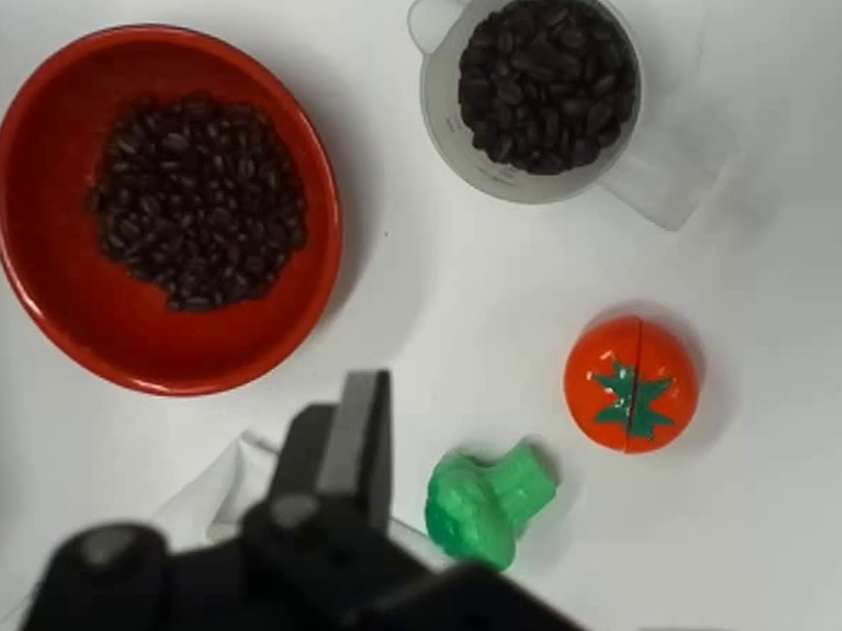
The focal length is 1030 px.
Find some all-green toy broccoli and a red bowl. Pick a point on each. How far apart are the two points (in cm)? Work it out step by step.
All-green toy broccoli: at (472, 509), depth ≈ 46.0 cm
Red bowl: at (45, 204), depth ≈ 48.3 cm
Gap in the image plane ≈ 24.3 cm
Depth gap = 48.3 - 46.0 = 2.3 cm
Total distance = √(gap in the image plane² + depth gap²) = √(24.3² + 2.3²) = 24.4 cm
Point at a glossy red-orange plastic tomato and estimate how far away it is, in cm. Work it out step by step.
Position in the image: (603, 375)
Edges: (565, 367), (697, 401)
Size in the image = √((697 - 565)² + (401 - 367)²) = 136 px
Real size ≈ 5.8 cm
Depth = focal length · real size / size in the image = 1030 · 5.8 / 136 = 43.9 cm
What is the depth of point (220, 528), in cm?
50.8
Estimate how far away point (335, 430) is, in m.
0.135
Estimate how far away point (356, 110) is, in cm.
47.7
